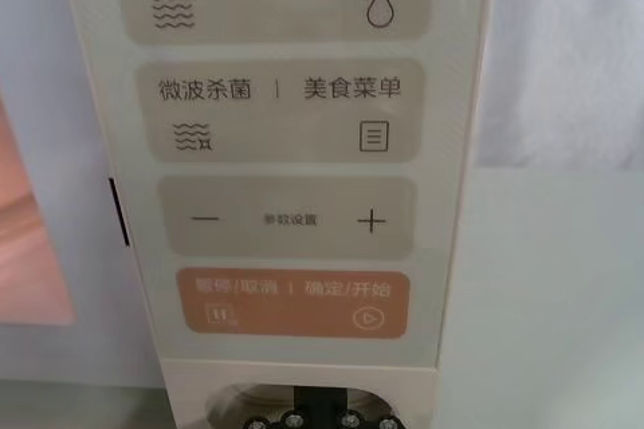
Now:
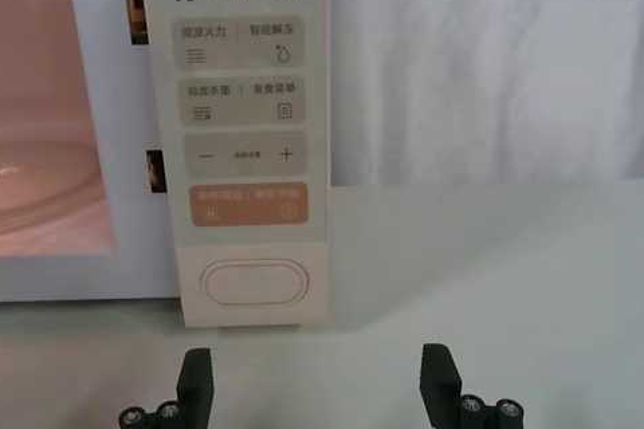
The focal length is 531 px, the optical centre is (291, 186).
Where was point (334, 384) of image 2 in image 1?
out of view
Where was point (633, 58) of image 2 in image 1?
out of view
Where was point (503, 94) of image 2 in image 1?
out of view
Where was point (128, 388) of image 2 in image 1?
out of view
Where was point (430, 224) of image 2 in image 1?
[563, 246]
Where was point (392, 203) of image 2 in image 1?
[502, 203]
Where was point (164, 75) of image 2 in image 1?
[105, 56]
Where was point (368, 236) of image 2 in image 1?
[471, 264]
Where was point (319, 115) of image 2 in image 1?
[452, 148]
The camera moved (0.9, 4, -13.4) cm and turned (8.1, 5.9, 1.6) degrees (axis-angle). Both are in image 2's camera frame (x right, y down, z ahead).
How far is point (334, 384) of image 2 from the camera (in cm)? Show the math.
Match in image 1: out of view, so can't triangulate
Depth: about 27.1 cm
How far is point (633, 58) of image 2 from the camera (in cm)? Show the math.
Match in image 1: out of view, so can't triangulate
Depth: about 53.1 cm
